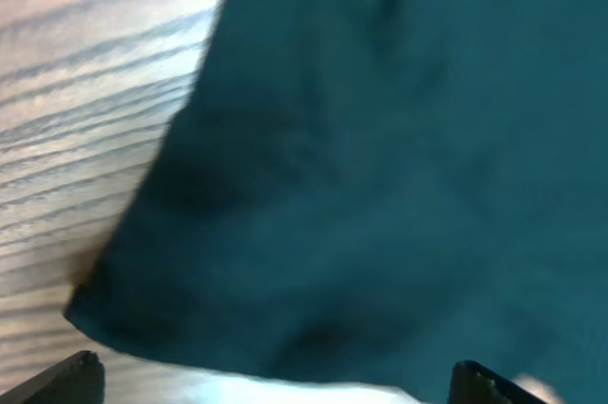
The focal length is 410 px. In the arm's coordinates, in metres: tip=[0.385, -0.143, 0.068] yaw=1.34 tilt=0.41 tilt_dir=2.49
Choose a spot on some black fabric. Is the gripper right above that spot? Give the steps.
Black fabric: at (407, 214)
Going straight down, the gripper lands at: (246, 299)
Offset right in the image ≈ 0.067 m
Offset up in the image ≈ 0.034 m
Image right, in the arm's axes = (cos(yaw), sin(yaw)) = (cos(1.34), sin(1.34)) = (0.229, 0.973)
Image up, in the arm's axes = (-sin(yaw), cos(yaw)) = (-0.973, 0.229)
Move = offset right × image right + offset up × image up = 0.067 × (0.229, 0.973) + 0.034 × (-0.973, 0.229) = (-0.018, 0.073) m
Goal = tip + move = (0.385, -0.143) + (-0.018, 0.073) = (0.367, -0.070) m
Length of the move = √((-0.018)² + 0.073²) = 0.075 m
Lined up (within 0.02 m)? 0.075 ≥ 0.02, so no
